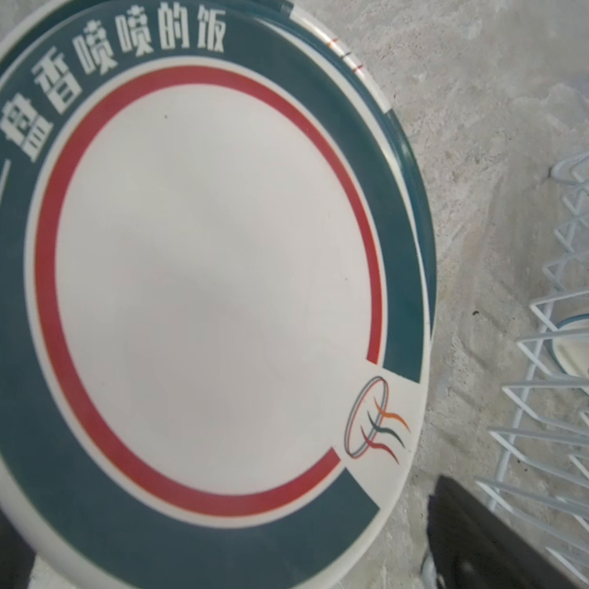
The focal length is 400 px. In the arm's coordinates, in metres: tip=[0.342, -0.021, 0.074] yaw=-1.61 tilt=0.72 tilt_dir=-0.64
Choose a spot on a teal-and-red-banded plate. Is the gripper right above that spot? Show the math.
Teal-and-red-banded plate: pixel (179, 248)
Going straight down, the gripper lands at: (186, 460)
Error right in the image ≈ 0.000 m
Error up in the image ≈ 0.062 m
Image right, in the arm's axes = (cos(yaw), sin(yaw)) = (cos(-1.61), sin(-1.61)) = (-0.039, -0.999)
Image up, in the arm's axes = (-sin(yaw), cos(yaw)) = (0.999, -0.039)
Move = error right * image right + error up * image up = 0.000 * (-0.039, -0.999) + 0.062 * (0.999, -0.039) = (0.062, -0.002) m
Goal = tip + move = (0.342, -0.021) + (0.062, -0.002) = (0.404, -0.023) m
Distance to move = sqrt(0.062^2 + (-0.002)^2) = 0.062 m
Lined up (within 0.02 m)? 0.062 >= 0.02, so no
